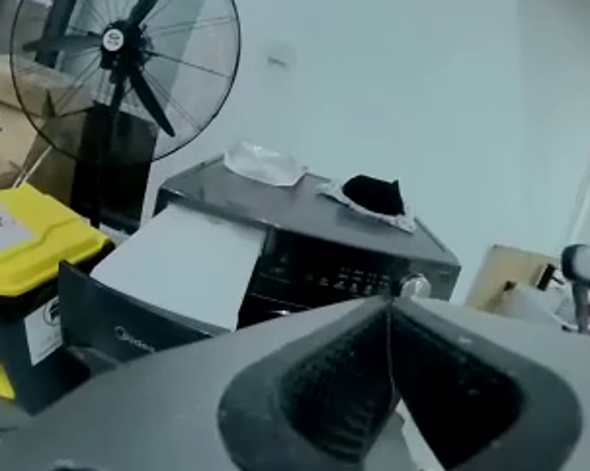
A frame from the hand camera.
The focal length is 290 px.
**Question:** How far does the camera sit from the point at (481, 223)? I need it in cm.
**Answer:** roughly 133.8 centimetres

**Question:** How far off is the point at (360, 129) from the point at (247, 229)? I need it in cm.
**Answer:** roughly 84.9 centimetres

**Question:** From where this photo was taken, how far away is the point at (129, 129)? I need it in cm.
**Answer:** roughly 144.7 centimetres

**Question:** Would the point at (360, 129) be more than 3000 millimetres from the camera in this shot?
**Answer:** no

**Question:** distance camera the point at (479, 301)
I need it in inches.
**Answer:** roughly 60.1 inches

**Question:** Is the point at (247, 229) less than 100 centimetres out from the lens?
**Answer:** yes

